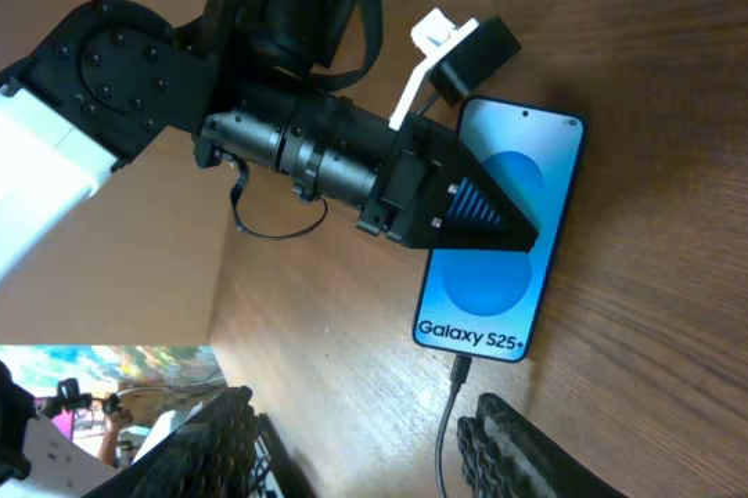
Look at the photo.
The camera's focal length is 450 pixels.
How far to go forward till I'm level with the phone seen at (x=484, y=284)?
About 7.0in

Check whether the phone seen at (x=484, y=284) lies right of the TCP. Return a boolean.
True

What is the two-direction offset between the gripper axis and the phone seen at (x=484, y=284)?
2.9in to the right; 2.7in down

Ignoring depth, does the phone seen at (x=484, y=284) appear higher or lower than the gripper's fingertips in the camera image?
Higher

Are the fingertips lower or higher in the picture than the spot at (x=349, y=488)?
Higher

